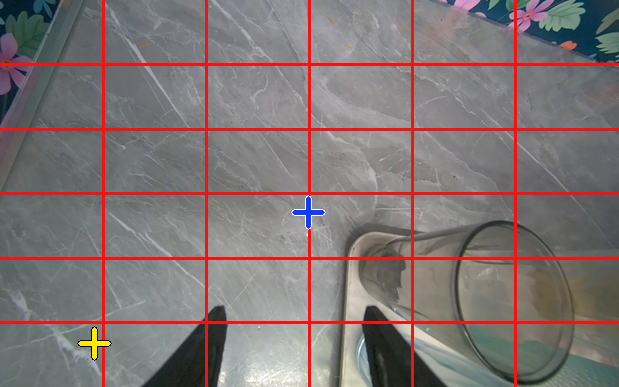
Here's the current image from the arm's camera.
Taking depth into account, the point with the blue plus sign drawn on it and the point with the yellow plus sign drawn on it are 23 cm apart.
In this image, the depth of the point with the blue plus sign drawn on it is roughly 26 cm.
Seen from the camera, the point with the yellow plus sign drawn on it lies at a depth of 20 cm.
